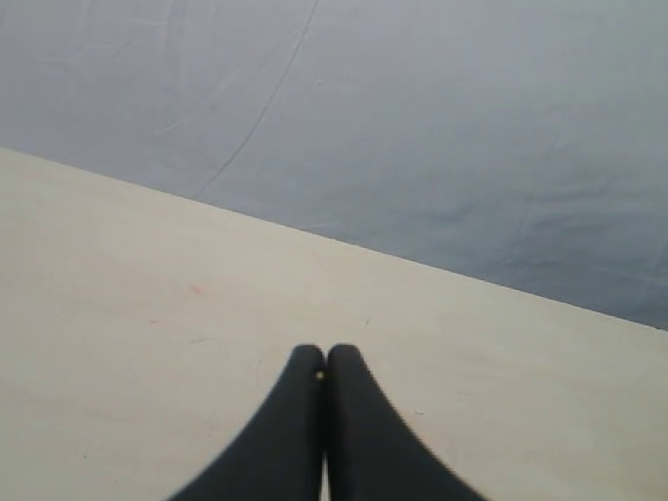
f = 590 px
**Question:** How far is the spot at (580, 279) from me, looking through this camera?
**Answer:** 82.3 cm from the camera.

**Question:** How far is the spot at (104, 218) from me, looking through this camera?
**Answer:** 57.8 cm from the camera.

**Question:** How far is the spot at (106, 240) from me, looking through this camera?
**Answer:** 54.5 cm from the camera.

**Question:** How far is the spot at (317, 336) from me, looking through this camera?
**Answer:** 51.7 cm from the camera.

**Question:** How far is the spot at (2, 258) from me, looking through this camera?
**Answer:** 47.1 cm from the camera.

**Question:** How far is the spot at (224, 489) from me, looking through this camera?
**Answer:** 6.9 cm from the camera.

